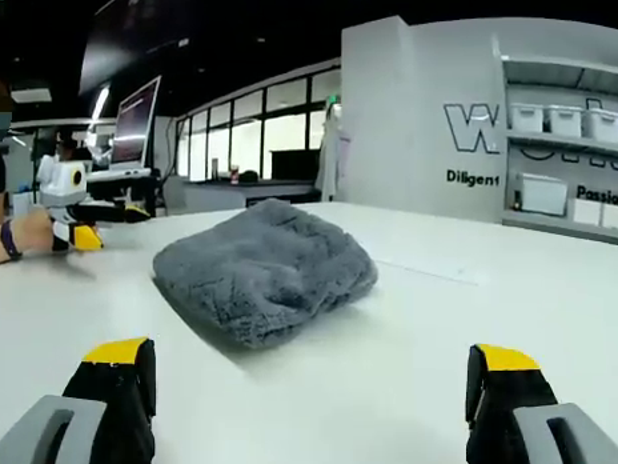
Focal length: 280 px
Which one is more distant from the lens: the spot at [406, 67] or the spot at [77, 280]?
Answer:
The spot at [406, 67].
Is the spot at [457, 100] nearer than 1 meter to the camera or not?
Answer:
No.
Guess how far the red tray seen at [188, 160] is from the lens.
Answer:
I don't see the red tray anywhere in the frame.
Estimate the distance between the camera and the towel seen at [263, 270].
Answer:
About 0.2 meters.
